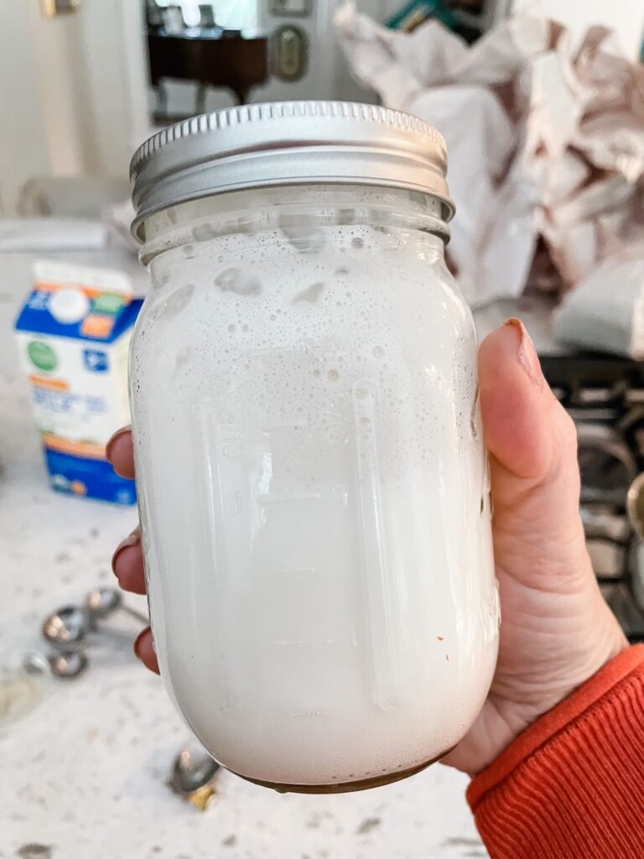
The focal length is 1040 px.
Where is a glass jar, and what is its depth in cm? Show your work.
Location: (316, 477)
Edge pixels: (280, 132), (342, 787)
Span in pixels = √((342 - 280)² + (787 - 132)²) = 658 px
True span ≈ 13.9 cm
Distance from the camera = focal length × true span / span in pixels = 1040 × 13.9 / 658 = 22.0 cm
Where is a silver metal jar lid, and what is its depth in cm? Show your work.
Location: (288, 153)
Edge pixels: (131, 166), (444, 145)
Span in pixels = √((444 - 131)² + (166 - 145)²) = 314 px
True span ≈ 6.5 cm
Distance from the camera = focal length × true span / span in pixels = 1040 × 6.5 / 314 = 21.5 cm
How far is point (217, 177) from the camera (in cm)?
21.5
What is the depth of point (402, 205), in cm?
22.7
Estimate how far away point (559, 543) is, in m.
0.28
